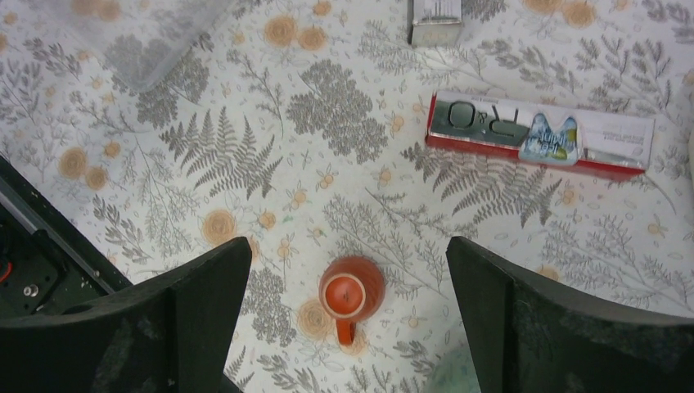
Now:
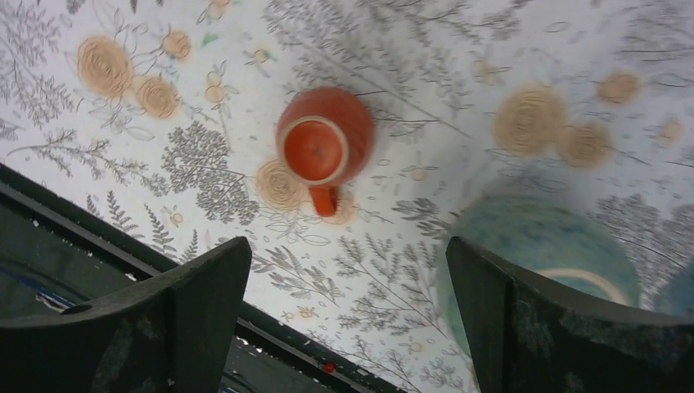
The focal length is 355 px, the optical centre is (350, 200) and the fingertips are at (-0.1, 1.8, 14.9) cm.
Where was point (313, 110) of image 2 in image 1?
[347, 270]
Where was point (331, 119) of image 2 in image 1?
[357, 277]
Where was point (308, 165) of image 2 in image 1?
[339, 304]
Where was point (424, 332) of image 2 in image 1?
out of view
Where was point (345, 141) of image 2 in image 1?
[365, 292]
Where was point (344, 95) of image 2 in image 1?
[367, 263]
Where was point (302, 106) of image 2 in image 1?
[340, 267]
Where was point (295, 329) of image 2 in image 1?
out of view
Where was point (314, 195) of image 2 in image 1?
[339, 327]
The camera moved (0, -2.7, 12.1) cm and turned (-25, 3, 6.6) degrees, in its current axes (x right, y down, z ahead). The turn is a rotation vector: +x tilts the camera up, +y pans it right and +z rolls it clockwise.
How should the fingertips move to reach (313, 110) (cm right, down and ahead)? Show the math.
Match in image 1: (347, 270)
Lens distortion: small
Corrected for the turn = (347, 270) rotated by (25, -3, -6.6) degrees = (327, 114)
Parallax in x = 327 − 313 = 14 px
Pixels from centre = 327 − 350 = -23 px
Depth = (focal length × move right − pixels from centre × move ahead) ÷ parallax = (355 × 0 − (-23) × 12.1) ÷ 14 = (0 − (-278.3)) ÷ 14 = 278.3 ÷ 14 = 19.9 cm
Right of the camera = (x − centre x) × depth ÷ focal length = (313 − 350) × 19.9 ÷ 355 = -2.1 cm
Down from the camera = (y − centre y) × depth ÷ focal length = (110 − 200) × 19.9 ÷ 355 = -5.0 cm
Offset = (right, down, depth) − fingertips = (-2.1, -5.0, 19.9) − (-0.1, 1.8, 14.9) = (-2.0, -6.8, 5.0) cm
Between the fingers? no
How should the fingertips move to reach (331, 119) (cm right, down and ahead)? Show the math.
Match in image 1: (357, 277)
Lens distortion: small
Corrected for the turn = (357, 277) rotated by (25, -3, -6.6) degrees = (338, 120)
Parallax in x = 338 − 331 = 7 px, too small to triangulate
Depth ≈ 18.9 cm
Right of the camera = (x − centre x) × depth ÷ focal length = (331 − 350) × 18.9 ÷ 355 = -1.0 cm
Down from the camera = (y − centre y) × depth ÷ focal length = (119 − 200) × 18.9 ÷ 355 = -4.3 cm
Offset = (right, down, depth) − fingertips = (-1.0, -4.3, 18.9) − (-0.1, 1.8, 14.9) = (-0.9, -6.1, 4.0) cm
Between the fingers? no
